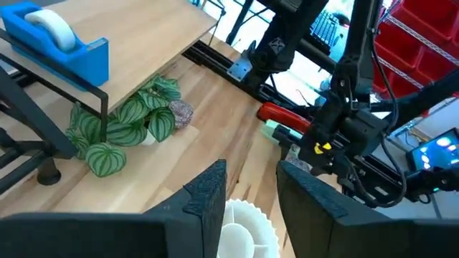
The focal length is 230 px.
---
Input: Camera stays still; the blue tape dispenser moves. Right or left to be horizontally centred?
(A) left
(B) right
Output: (B)
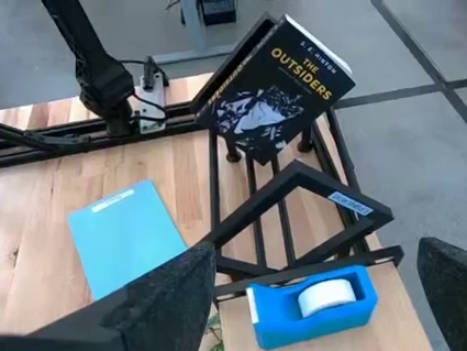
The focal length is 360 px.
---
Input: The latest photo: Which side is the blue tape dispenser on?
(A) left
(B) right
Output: (B)
